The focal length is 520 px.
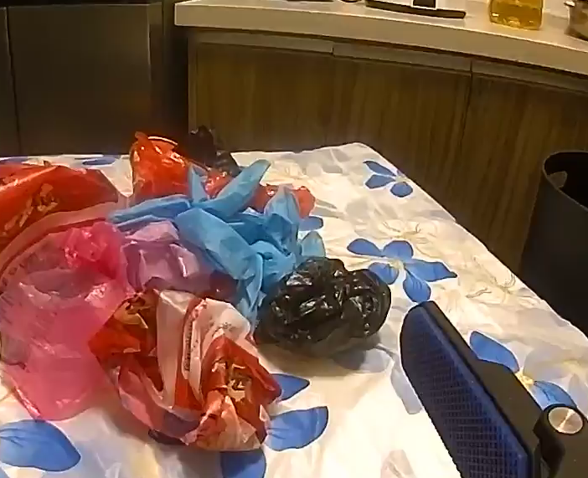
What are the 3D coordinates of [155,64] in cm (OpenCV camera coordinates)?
(-27.4, -35.3, 97.4)

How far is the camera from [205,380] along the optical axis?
250 mm

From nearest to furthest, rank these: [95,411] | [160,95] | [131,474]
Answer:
1. [131,474]
2. [95,411]
3. [160,95]

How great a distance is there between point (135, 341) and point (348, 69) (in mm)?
887

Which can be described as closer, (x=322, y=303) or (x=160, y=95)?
(x=322, y=303)

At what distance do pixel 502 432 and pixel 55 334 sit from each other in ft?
0.81

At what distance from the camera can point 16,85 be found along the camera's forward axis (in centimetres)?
101.5

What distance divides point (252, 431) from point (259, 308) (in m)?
0.10

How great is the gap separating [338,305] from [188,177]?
0.443 ft

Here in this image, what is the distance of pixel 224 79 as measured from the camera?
1.08m

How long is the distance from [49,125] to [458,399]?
1149 mm

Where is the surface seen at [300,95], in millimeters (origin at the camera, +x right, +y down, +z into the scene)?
(18, -301, 1066)

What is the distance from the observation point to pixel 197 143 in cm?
42.0

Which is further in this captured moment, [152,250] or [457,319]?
[457,319]

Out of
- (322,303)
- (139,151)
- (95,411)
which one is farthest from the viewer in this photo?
(139,151)

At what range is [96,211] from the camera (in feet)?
1.10

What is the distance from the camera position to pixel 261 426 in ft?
0.87

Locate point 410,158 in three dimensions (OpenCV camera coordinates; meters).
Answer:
(0.256, -0.166, 1.092)

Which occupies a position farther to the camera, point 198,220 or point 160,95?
point 160,95

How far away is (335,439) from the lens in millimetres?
294

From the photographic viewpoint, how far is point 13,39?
960 millimetres

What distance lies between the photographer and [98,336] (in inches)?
10.12

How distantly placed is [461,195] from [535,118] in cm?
23.7
